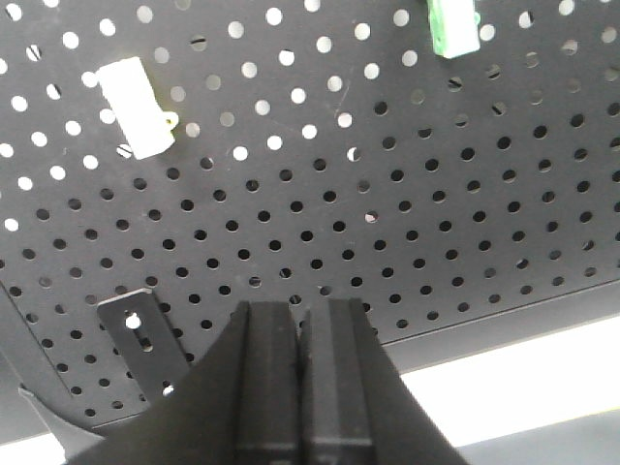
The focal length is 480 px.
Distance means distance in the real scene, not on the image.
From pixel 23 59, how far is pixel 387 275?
0.183 m

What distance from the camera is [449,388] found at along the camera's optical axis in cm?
24.9

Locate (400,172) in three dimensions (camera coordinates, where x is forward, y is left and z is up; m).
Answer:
(0.215, -0.045, 0.017)

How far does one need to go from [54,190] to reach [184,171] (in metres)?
0.058

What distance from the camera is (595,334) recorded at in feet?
0.806

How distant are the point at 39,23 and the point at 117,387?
17.8 cm

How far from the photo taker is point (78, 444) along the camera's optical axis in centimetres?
26.5

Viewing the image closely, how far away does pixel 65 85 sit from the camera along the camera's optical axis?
19.4 centimetres

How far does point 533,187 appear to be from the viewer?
0.215 metres

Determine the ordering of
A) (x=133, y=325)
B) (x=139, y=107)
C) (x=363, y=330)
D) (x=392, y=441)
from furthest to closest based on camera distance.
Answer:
(x=133, y=325)
(x=139, y=107)
(x=363, y=330)
(x=392, y=441)

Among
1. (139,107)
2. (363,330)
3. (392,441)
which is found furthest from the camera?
(139,107)

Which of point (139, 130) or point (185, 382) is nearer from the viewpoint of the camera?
point (185, 382)

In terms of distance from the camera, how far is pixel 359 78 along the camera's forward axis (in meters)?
0.195

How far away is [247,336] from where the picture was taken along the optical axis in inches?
3.72

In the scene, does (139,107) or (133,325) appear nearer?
(139,107)

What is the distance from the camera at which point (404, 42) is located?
190 millimetres

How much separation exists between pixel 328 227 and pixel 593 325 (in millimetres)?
149

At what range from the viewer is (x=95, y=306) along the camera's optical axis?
0.233 metres

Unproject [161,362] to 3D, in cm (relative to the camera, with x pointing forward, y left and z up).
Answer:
(24.3, 7.0, -7.7)

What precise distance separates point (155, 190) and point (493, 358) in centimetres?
19.0

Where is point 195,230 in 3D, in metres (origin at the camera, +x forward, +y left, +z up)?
(0.218, 0.048, -0.009)

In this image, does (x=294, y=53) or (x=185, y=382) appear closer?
(x=185, y=382)

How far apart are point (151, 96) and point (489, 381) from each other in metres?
0.213
